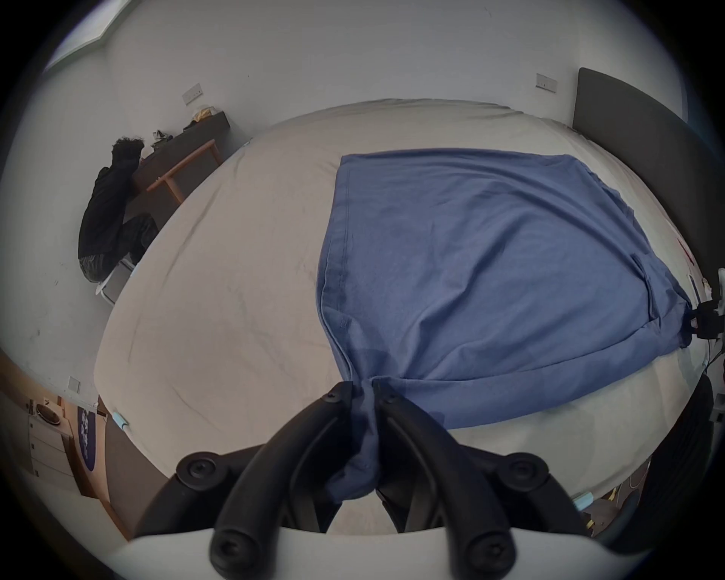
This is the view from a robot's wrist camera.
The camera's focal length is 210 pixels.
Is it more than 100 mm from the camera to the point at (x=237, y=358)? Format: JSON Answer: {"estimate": true}
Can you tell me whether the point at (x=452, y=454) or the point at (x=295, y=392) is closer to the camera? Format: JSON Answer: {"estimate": "point at (x=452, y=454)"}
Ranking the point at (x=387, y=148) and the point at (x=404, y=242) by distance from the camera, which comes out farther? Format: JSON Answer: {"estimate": "point at (x=387, y=148)"}
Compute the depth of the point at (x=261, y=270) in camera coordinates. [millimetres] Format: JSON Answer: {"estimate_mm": 259}
